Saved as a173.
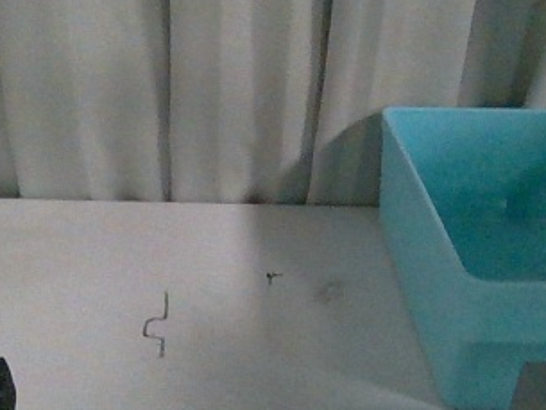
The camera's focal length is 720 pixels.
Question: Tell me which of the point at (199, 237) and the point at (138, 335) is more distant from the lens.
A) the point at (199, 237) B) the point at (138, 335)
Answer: A

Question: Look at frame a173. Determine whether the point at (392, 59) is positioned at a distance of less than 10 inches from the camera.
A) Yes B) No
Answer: B

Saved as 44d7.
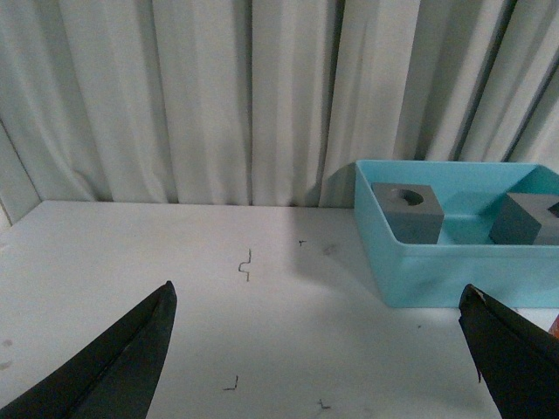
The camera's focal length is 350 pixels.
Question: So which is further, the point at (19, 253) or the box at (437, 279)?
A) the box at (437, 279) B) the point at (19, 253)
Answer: B

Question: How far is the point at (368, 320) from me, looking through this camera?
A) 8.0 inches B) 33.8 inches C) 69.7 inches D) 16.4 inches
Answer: D

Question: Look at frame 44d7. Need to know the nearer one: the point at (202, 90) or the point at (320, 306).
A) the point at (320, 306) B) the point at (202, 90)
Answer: A

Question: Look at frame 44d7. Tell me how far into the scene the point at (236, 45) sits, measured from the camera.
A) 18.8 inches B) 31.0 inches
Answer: A

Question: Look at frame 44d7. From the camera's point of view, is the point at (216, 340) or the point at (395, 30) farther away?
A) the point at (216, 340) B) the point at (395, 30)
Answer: B

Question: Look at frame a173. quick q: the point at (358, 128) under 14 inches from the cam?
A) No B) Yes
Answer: A

